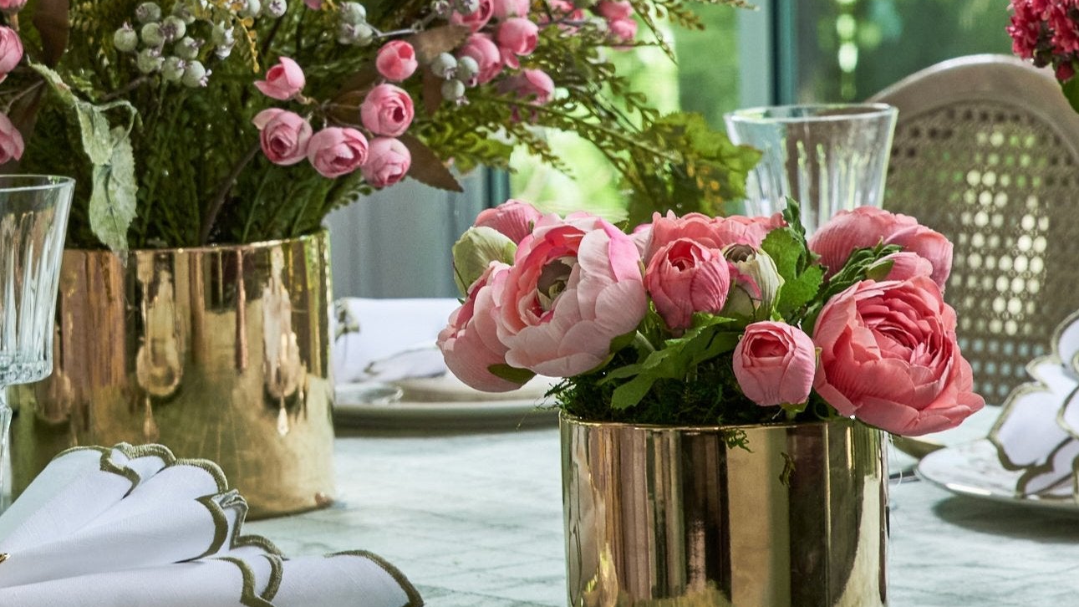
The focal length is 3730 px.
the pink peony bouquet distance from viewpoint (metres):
1.4
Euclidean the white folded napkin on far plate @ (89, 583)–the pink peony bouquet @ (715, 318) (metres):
0.3
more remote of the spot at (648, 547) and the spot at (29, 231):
spot at (29, 231)
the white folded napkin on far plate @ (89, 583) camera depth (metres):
1.5
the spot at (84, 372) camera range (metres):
1.9
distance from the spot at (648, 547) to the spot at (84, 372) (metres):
0.5
